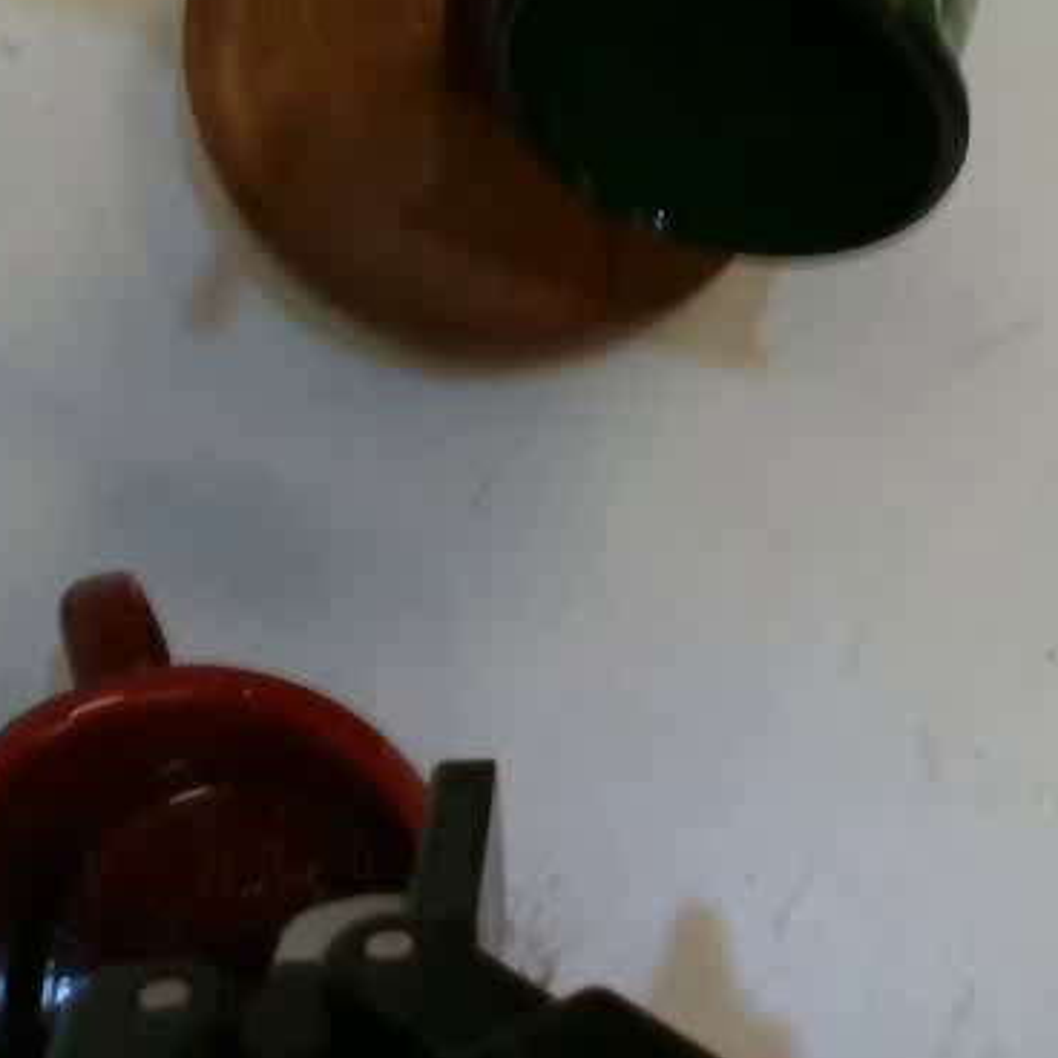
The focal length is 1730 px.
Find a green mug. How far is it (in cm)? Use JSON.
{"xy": [737, 1], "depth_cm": 33.2}
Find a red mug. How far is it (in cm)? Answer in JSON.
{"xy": [168, 809], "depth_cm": 35.3}
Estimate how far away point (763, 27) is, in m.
0.334
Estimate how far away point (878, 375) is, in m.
0.412
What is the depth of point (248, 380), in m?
0.404
